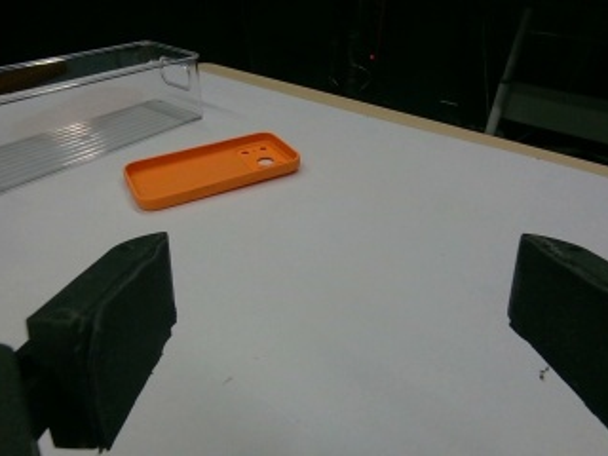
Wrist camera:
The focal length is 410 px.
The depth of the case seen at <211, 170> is 15.4 inches.
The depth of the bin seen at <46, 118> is 14.3 inches.
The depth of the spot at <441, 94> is 71.7 inches.
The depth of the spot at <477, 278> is 11.1 inches.
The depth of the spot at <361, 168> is 15.9 inches.
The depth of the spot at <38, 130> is 14.4 inches.
